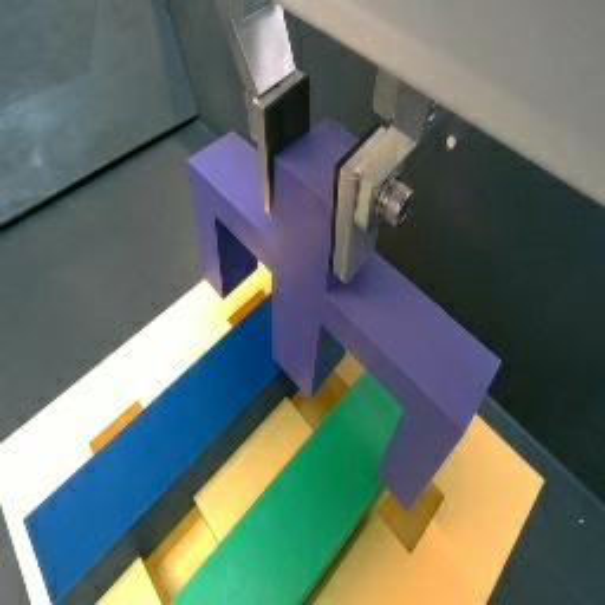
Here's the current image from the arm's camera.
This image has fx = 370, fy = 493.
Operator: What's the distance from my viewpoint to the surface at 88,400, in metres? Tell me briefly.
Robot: The surface at 88,400 sits 0.231 m from the camera.
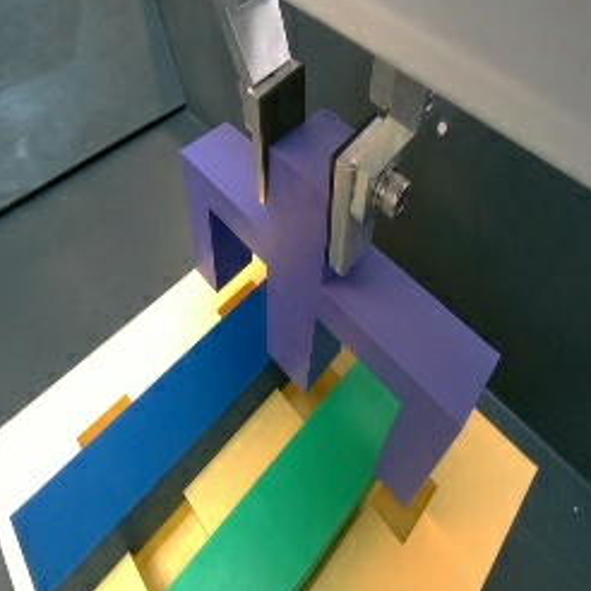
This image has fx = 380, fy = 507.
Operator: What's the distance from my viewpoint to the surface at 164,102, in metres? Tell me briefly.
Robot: The surface at 164,102 sits 0.466 m from the camera.
